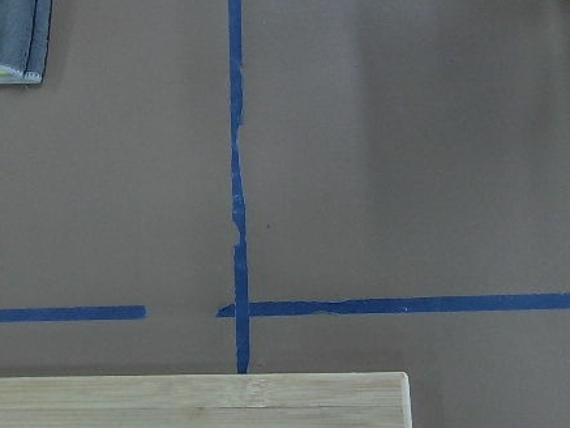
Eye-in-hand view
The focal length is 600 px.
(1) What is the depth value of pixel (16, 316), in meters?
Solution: 0.466 m
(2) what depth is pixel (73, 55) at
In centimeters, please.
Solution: 46.9 cm
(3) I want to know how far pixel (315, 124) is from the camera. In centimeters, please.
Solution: 42.8 cm
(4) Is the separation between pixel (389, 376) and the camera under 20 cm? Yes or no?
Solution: no
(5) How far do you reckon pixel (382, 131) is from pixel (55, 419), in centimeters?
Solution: 30.8 cm
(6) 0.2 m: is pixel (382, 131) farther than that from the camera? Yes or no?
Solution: yes
